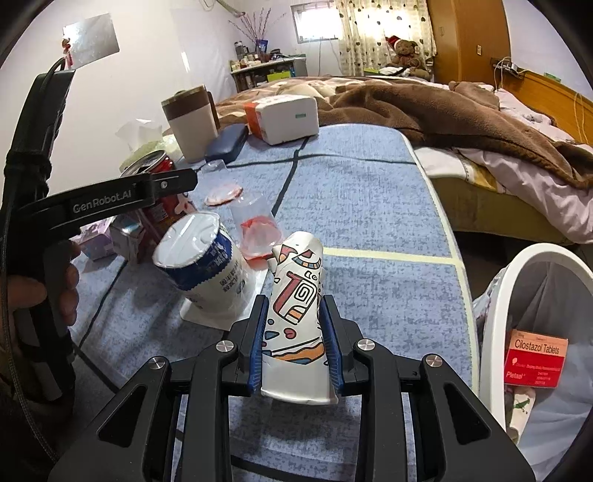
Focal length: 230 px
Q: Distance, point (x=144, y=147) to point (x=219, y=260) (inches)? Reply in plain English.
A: Point (x=144, y=147) and point (x=219, y=260) are 15.7 inches apart.
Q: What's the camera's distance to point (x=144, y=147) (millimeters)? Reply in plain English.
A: The distance between the lens and point (x=144, y=147) is 356 millimeters.
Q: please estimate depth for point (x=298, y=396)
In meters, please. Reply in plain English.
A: In camera coordinates, point (x=298, y=396) has a depth of 0.073 meters.
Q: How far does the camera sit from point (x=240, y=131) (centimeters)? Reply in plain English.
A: The camera sees point (x=240, y=131) at a depth of 37.0 centimeters.
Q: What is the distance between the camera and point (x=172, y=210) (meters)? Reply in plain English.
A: Point (x=172, y=210) lies at roughly 0.160 meters from the camera.
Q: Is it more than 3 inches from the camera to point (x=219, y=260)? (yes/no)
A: yes
